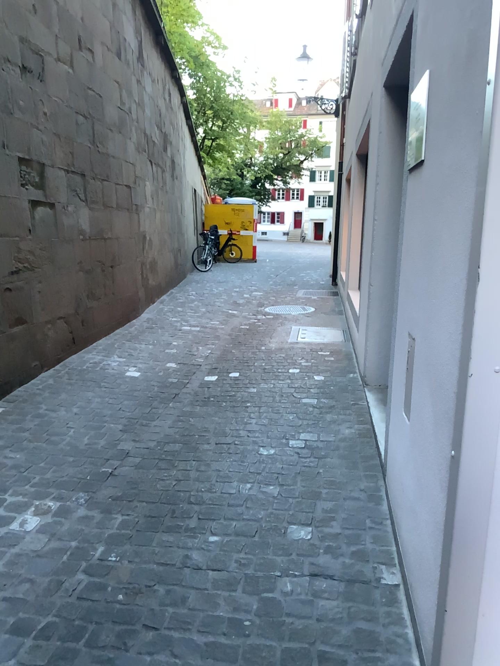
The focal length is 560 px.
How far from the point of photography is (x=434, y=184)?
5.55 feet

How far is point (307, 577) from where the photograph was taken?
1.97 metres

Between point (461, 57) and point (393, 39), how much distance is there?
1.87 metres

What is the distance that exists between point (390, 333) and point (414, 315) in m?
1.20

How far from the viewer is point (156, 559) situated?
2.10 metres

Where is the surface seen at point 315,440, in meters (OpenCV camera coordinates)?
(0.38, 0.65, 3.17)

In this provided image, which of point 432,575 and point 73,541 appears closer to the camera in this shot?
point 432,575

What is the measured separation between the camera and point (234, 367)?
4.64 meters

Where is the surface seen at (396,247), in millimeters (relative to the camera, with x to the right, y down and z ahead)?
(879, -470, 3324)

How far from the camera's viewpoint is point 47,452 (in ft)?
9.89

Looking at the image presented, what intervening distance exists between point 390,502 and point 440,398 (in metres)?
1.01

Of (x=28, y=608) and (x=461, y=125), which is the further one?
(x=28, y=608)

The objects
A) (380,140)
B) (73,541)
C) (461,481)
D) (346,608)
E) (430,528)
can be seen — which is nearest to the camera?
(461,481)

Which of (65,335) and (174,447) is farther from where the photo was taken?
(65,335)

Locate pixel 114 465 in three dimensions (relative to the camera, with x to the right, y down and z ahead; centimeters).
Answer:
(-70, 73, 288)

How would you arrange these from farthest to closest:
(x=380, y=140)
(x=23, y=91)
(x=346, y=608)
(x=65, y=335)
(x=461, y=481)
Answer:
1. (x=65, y=335)
2. (x=23, y=91)
3. (x=380, y=140)
4. (x=346, y=608)
5. (x=461, y=481)

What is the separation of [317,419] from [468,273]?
2.33m

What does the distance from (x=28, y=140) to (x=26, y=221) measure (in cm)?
64

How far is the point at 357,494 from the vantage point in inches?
99.9

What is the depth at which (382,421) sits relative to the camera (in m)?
3.12

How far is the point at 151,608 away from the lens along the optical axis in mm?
1839

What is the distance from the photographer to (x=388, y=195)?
3.58 meters

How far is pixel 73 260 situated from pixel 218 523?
3322 mm
